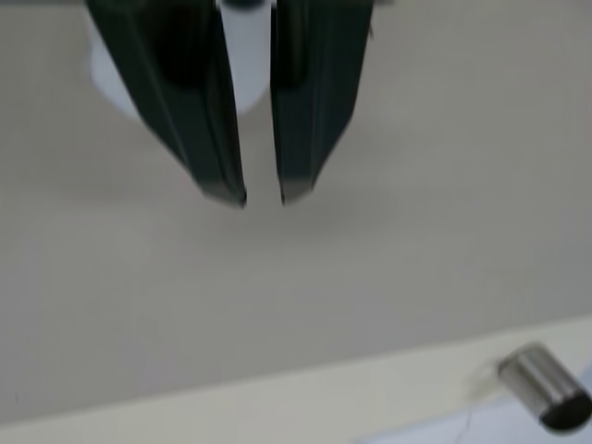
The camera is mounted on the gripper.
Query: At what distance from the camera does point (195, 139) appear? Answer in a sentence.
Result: From the viewpoint of this photo, point (195, 139) is 6.7 cm away.
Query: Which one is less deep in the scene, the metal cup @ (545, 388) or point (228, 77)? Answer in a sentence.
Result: From the camera's viewpoint, the closer of the metal cup @ (545, 388) and point (228, 77) is point (228, 77).
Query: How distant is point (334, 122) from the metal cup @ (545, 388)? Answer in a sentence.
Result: Measured in 3D, the distance from the metal cup @ (545, 388) to point (334, 122) is 46.4 cm.
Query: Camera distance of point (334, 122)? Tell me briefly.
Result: The camera is separated from point (334, 122) by 6.7 cm.
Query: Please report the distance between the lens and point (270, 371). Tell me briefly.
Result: The camera is separated from point (270, 371) by 29.7 cm.
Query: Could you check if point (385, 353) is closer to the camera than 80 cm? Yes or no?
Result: yes
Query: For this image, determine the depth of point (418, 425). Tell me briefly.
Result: The photo places point (418, 425) at a depth of 45.6 cm.
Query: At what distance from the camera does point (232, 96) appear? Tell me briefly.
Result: Measured from the camera, point (232, 96) is 7.9 cm away.
